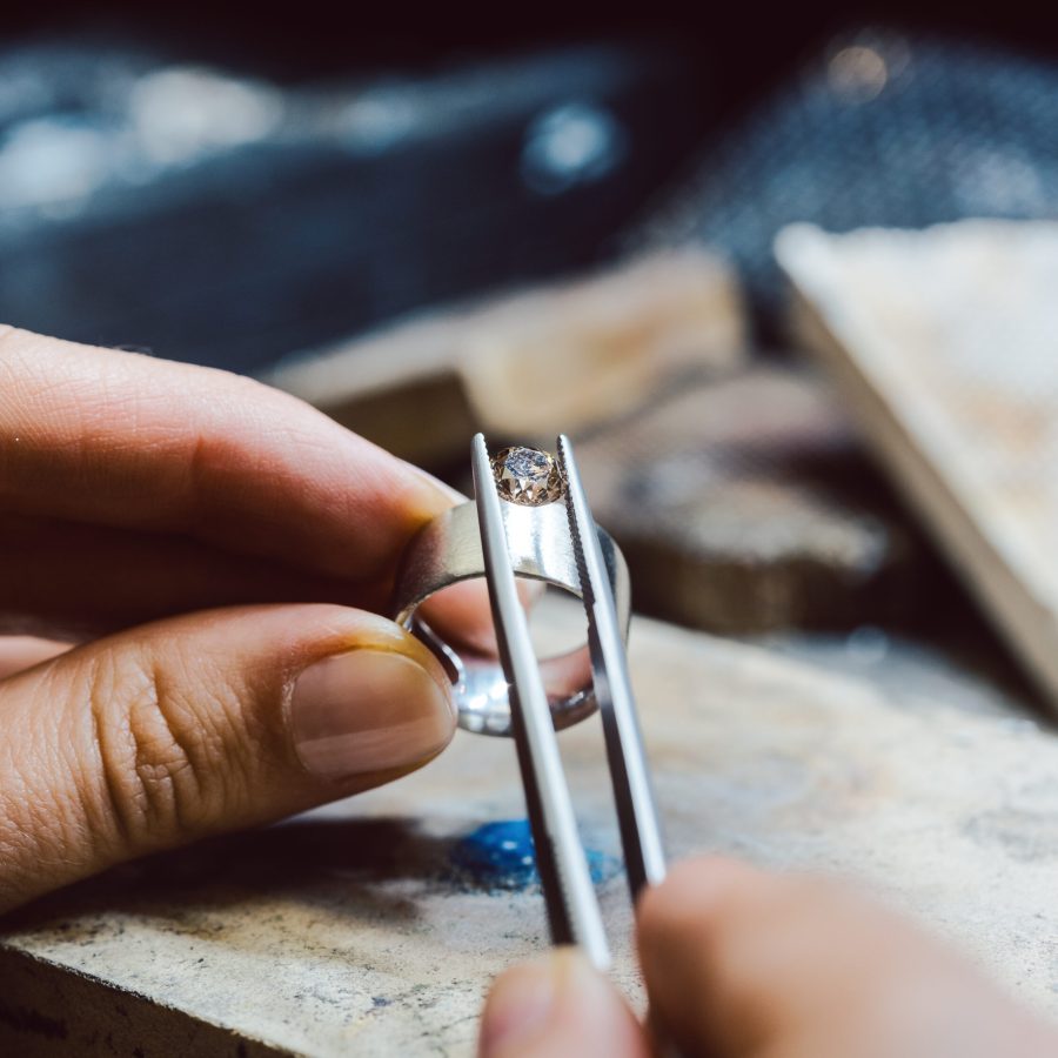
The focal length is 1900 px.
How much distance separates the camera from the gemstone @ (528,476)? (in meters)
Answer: Roughly 0.191 m
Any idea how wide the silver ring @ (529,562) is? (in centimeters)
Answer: Roughly 2.3 cm
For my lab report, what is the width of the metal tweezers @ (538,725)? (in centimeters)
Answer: Roughly 1.0 cm
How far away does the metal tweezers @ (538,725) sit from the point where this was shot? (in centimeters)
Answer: Roughly 16.2 cm
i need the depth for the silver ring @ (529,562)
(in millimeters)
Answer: Roughly 184 mm
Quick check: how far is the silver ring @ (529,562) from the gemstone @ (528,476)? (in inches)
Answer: Roughly 0.4 in
